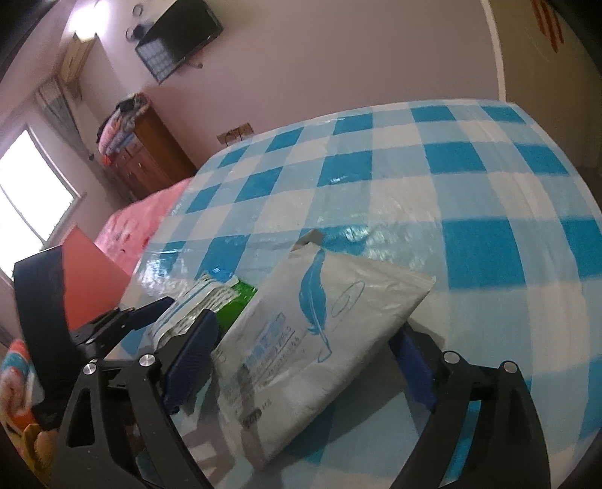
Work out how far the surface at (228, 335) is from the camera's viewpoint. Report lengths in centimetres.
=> Roughly 13.2 centimetres from the viewpoint.
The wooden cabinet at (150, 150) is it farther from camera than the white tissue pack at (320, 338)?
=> yes
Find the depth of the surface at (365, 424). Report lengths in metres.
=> 0.095 metres from the camera.
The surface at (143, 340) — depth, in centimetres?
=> About 20.6 centimetres from the camera.
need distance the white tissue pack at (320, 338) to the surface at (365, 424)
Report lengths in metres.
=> Approximately 0.059 metres.
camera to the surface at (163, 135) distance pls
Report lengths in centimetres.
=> Its depth is about 161.3 centimetres.
